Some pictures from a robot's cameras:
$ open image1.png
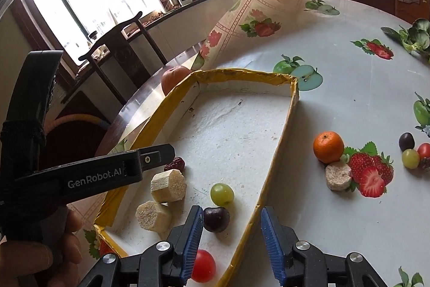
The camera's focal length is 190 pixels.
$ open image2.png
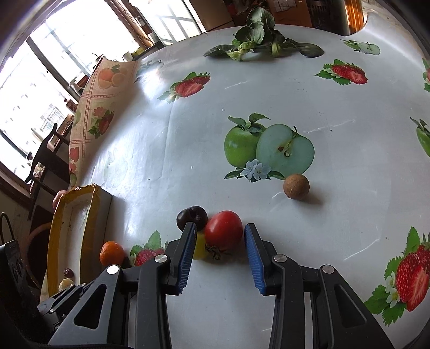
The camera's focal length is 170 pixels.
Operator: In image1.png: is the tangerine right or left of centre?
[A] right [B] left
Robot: A
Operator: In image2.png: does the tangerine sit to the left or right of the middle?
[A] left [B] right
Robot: A
